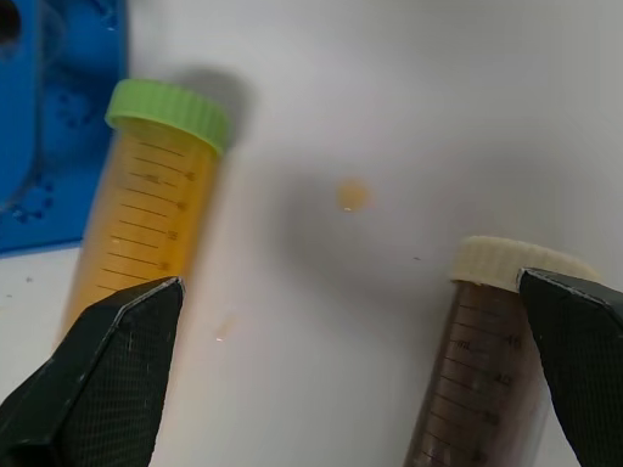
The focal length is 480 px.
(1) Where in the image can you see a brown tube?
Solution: (x=478, y=409)
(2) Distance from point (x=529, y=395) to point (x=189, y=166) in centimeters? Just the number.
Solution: 10.5
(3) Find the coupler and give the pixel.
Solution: Coupler not visible
